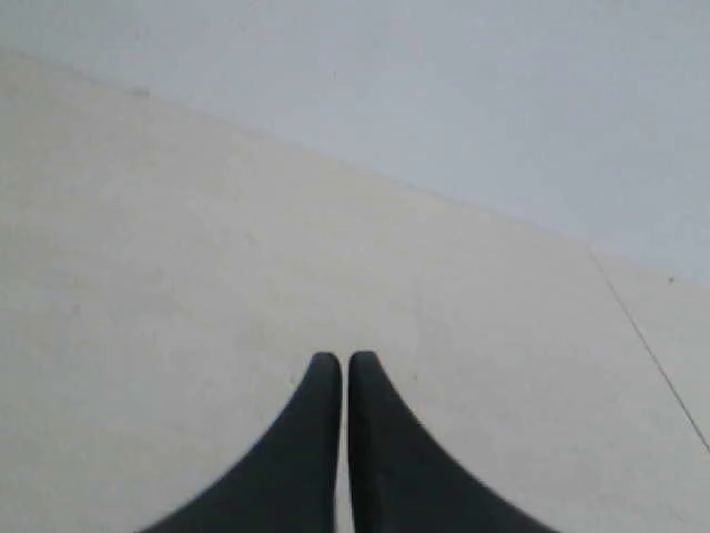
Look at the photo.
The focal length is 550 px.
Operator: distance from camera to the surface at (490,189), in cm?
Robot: 69.9 centimetres
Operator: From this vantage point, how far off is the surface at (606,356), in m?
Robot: 0.531 metres
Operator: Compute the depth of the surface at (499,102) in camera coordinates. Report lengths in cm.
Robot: 63.0 centimetres
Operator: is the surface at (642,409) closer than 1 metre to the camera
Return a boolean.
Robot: True
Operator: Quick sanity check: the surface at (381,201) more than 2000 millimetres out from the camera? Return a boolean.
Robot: False
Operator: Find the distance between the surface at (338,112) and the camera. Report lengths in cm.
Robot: 65.6 centimetres
